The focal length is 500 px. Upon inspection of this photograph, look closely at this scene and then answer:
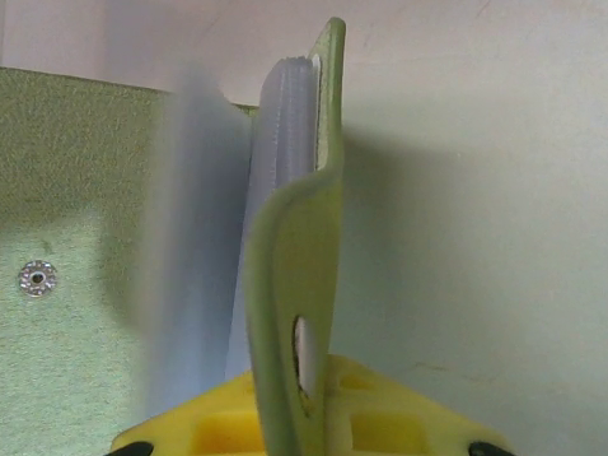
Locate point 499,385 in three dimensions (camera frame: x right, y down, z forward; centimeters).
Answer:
(4.0, 3.2, 10.4)

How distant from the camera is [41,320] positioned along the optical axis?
0.116 meters

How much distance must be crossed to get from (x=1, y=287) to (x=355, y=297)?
0.278 feet

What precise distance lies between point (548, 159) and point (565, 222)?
0.041 feet

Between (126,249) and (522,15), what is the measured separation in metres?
0.101

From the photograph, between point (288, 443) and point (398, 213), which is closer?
point (288, 443)

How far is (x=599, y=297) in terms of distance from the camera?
8.9 centimetres

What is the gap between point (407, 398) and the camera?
0.255ft

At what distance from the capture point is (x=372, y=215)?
13.1 centimetres

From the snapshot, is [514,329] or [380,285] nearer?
[514,329]

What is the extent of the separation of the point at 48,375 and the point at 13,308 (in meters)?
0.018

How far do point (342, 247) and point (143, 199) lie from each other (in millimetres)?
54

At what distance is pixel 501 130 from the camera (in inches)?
4.07

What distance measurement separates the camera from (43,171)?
111 millimetres

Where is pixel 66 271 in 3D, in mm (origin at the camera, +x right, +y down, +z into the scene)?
(-55, 10, 116)

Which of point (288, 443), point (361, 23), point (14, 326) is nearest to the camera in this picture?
point (288, 443)

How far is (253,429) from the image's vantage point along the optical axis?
0.074 m

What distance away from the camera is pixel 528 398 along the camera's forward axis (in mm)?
99

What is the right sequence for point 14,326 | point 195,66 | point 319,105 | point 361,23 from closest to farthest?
point 319,105
point 14,326
point 361,23
point 195,66

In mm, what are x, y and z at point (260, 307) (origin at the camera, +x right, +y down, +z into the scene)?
(-5, 8, 52)

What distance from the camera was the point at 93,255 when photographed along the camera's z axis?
11.6 centimetres

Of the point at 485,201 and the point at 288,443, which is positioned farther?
the point at 485,201

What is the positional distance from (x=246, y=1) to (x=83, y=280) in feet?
0.383
